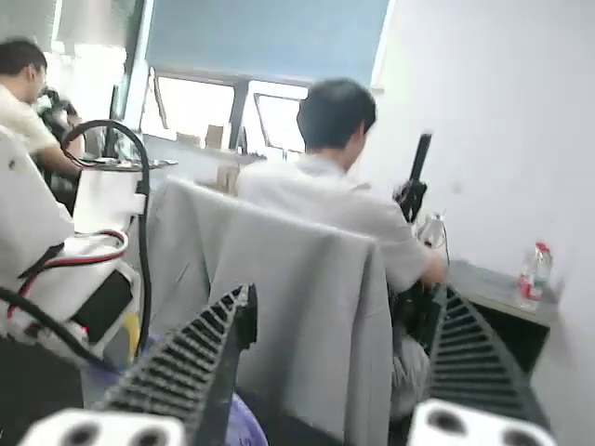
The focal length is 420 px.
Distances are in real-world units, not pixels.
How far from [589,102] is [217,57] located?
6.341ft

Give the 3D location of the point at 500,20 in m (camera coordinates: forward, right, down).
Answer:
(1.765, 0.867, -0.819)

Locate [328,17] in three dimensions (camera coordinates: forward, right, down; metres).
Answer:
(2.188, 0.187, -1.034)

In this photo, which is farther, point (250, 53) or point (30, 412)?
point (250, 53)

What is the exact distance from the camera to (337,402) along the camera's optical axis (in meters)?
0.641

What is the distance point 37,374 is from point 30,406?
48 mm

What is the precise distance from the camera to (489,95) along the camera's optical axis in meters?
1.792

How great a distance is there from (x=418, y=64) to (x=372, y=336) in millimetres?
1637

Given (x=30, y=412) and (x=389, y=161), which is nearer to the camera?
(x=30, y=412)

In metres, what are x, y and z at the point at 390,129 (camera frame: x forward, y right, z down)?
(2.028, 0.472, -0.421)

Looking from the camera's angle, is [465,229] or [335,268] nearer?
[335,268]

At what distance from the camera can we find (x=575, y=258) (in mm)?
1593

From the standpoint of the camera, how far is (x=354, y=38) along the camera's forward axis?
2.121 m

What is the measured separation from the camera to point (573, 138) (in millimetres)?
1629

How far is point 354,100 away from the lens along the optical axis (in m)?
0.863

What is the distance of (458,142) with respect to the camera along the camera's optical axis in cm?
185.5

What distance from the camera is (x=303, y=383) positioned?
657 millimetres

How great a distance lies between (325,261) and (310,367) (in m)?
0.166

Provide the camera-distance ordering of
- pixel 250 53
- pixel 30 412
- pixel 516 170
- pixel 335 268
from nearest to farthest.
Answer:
1. pixel 30 412
2. pixel 335 268
3. pixel 516 170
4. pixel 250 53

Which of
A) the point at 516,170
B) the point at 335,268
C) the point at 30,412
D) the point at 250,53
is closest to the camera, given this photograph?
the point at 30,412

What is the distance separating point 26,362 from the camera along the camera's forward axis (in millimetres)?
483

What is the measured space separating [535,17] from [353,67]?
31.50 inches

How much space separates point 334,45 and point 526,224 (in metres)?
1.258
